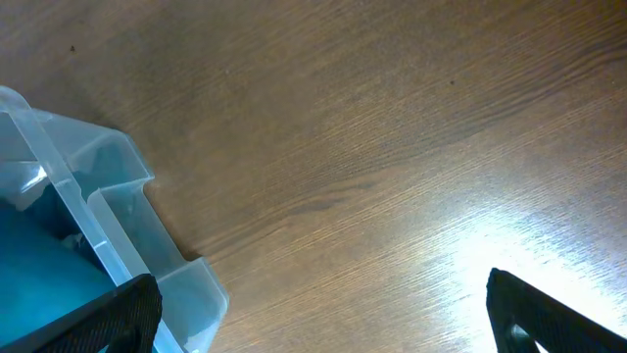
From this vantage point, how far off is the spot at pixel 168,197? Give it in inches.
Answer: 14.0
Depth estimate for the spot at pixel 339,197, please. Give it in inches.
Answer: 13.4
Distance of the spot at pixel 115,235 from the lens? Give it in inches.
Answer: 9.5
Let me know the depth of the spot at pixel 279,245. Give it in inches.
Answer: 13.7
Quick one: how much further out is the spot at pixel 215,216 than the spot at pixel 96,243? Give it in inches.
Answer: 4.9
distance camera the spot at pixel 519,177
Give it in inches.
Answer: 12.7
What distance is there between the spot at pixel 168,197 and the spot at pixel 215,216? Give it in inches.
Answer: 2.2
